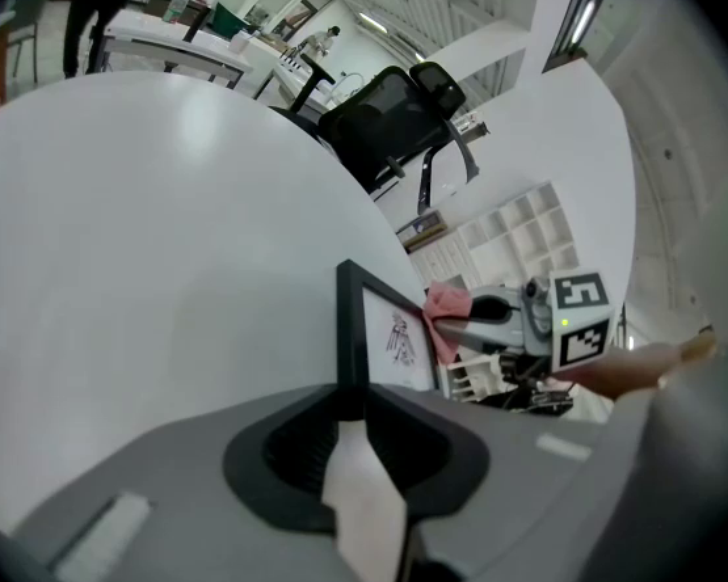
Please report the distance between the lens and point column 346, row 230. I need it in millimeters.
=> 188 millimeters
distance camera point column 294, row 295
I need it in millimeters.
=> 126 millimeters
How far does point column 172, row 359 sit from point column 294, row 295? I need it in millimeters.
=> 80 millimeters
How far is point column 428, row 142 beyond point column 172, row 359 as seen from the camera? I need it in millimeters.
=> 912 millimeters
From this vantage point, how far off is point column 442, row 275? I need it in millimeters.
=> 2080 millimeters
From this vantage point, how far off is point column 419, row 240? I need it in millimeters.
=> 2123 millimeters
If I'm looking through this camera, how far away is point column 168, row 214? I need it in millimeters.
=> 70 millimeters
